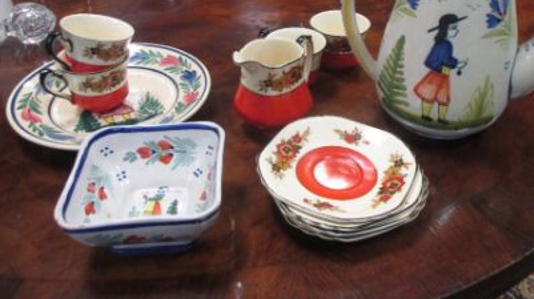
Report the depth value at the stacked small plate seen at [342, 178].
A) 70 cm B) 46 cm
A
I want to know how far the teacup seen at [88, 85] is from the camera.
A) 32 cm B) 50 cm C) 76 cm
C
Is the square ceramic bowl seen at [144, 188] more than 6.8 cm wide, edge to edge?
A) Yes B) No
A
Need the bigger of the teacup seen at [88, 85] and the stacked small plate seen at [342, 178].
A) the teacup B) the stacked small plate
B
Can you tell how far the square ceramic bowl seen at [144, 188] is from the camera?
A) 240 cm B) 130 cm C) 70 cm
C
